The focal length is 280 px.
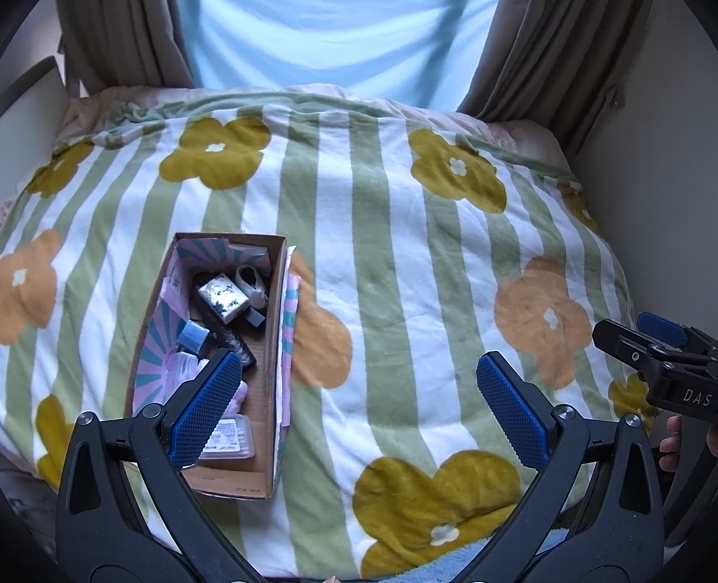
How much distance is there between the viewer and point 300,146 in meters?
0.55

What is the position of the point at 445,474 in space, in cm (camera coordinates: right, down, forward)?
(11.4, 24.7, 30.5)

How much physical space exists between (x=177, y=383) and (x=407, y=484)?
0.32 metres

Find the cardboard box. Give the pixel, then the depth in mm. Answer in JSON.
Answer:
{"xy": [275, 358], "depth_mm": 284}

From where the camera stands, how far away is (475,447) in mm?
335

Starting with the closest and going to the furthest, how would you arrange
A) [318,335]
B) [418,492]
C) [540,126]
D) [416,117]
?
[418,492]
[318,335]
[416,117]
[540,126]

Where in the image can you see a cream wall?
(655, 175)

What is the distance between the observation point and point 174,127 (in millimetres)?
519

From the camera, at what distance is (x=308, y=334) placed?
1.320ft

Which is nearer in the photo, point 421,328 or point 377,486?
point 377,486

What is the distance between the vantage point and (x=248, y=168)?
479mm

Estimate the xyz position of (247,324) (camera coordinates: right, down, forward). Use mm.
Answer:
(-164, 50, 390)

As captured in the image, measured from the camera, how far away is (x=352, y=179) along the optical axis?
1.661 ft

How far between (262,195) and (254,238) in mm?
165

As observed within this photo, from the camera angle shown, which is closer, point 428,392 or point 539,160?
point 428,392

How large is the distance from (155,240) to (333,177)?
1.169 ft

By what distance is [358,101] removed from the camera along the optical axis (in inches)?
23.98

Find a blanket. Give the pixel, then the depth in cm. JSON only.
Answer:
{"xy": [383, 266], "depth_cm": 48.0}

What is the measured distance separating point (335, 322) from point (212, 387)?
337mm

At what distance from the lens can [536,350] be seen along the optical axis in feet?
1.46
